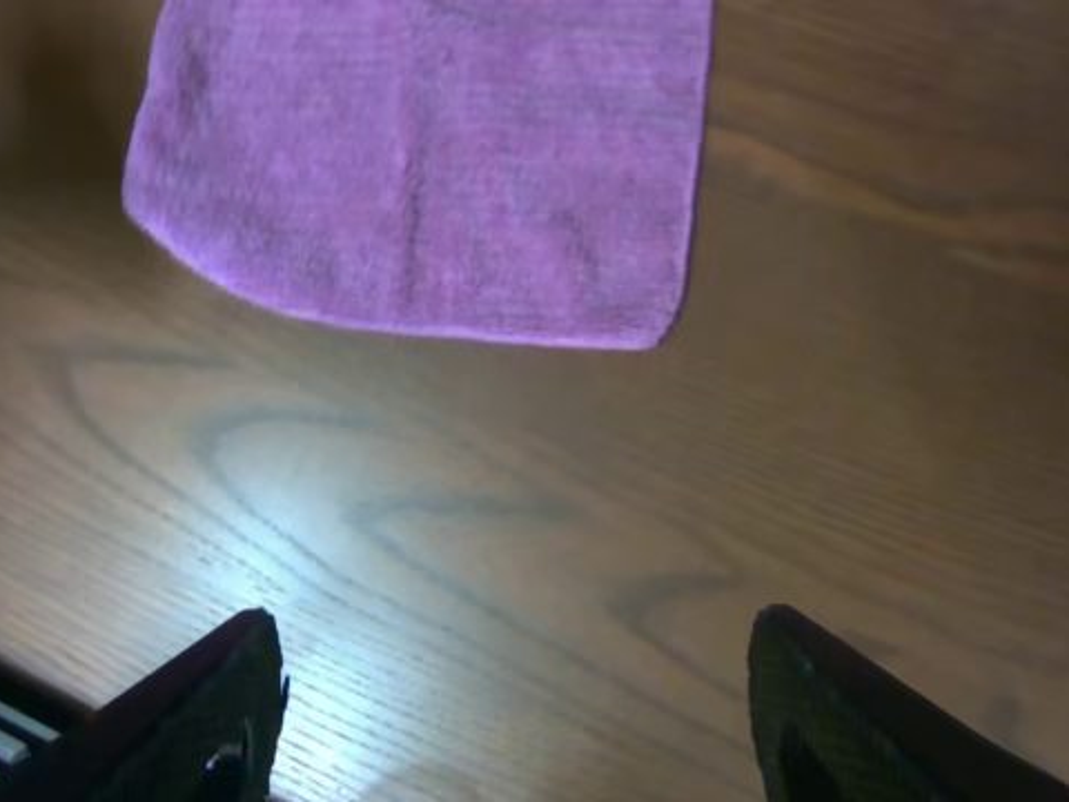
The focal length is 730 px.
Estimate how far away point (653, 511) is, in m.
0.349
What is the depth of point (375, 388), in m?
0.370
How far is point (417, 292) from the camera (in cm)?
36.4
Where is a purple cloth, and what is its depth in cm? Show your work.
Position in the image: (410, 159)
Endpoints: (129, 145), (694, 176)
Apparent span = sqrt((694 - 129)^2 + (176 - 145)^2) = 566 px
Real span: about 29.7 cm
Distance from the camera = focal length * real span / apparent span = 730 * 29.7 / 566 = 38.3 cm
